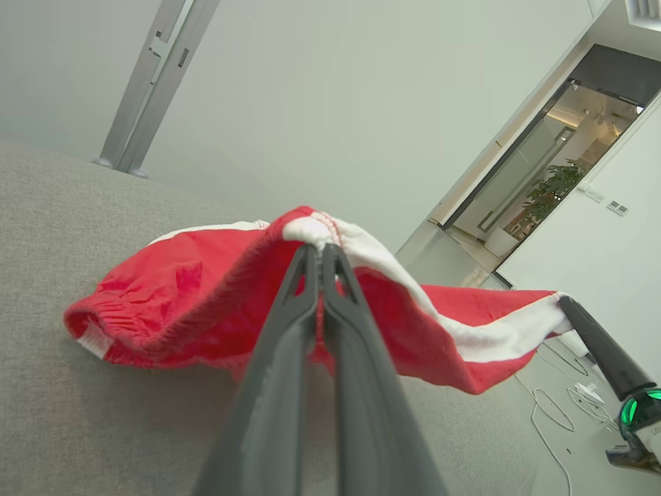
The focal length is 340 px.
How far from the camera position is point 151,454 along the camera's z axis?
0.181 metres

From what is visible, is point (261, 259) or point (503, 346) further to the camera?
point (503, 346)

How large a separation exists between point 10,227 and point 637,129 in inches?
174.41

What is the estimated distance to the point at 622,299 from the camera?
298.4cm

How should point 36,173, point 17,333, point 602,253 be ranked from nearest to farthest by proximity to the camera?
point 17,333
point 36,173
point 602,253

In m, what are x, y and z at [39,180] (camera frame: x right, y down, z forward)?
(-0.267, -0.062, 0.283)

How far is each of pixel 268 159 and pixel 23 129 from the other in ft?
1.557

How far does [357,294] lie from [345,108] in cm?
82.0

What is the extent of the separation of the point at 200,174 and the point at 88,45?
312 mm

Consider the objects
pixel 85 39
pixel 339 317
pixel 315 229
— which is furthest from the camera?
pixel 85 39

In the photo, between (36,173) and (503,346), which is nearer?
(503,346)

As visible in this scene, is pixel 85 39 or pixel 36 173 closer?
pixel 36 173

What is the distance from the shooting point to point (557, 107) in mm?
4007

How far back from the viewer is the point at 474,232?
14.890 ft

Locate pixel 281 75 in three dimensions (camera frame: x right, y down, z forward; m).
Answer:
(-0.104, -0.368, 0.694)

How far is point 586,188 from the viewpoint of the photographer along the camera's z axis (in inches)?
131.80

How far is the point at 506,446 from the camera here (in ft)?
1.410

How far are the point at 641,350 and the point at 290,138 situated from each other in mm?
3381

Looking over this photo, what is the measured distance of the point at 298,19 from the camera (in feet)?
2.100

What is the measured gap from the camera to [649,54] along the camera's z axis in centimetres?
329.3

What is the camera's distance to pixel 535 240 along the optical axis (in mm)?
3546

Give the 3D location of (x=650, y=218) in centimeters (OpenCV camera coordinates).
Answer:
(278.3, -25.5, 297.2)

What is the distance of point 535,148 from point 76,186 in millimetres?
4878
